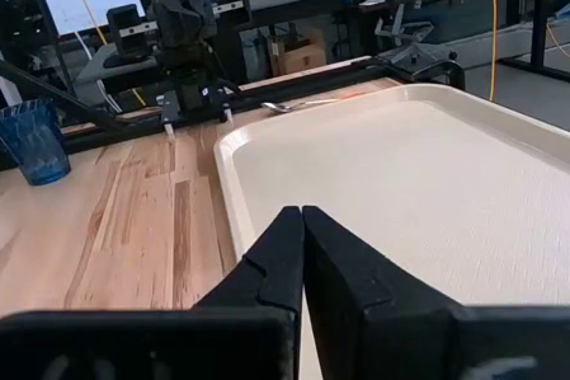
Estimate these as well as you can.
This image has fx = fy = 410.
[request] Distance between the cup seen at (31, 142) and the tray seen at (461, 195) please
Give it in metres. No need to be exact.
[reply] approx. 0.57 m
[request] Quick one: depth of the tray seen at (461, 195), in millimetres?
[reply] approx. 399 mm
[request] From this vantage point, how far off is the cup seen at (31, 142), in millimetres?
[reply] approx. 595 mm
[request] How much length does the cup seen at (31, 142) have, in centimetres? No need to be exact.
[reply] approx. 12 cm
